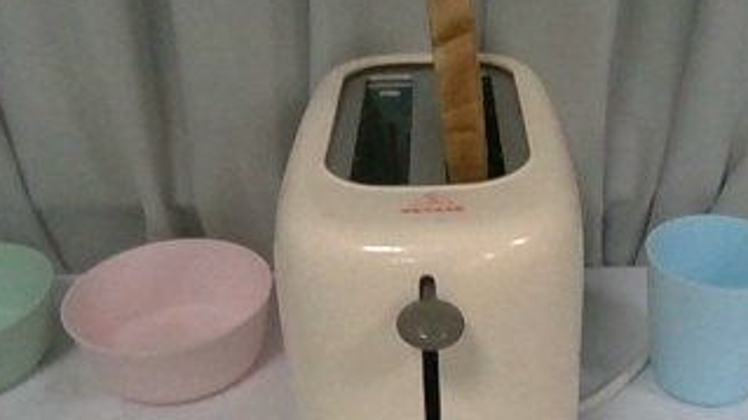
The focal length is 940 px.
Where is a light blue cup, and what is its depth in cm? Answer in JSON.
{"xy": [709, 350], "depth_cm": 47.4}
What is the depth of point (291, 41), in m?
0.520
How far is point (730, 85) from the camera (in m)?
0.523
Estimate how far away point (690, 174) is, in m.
0.561
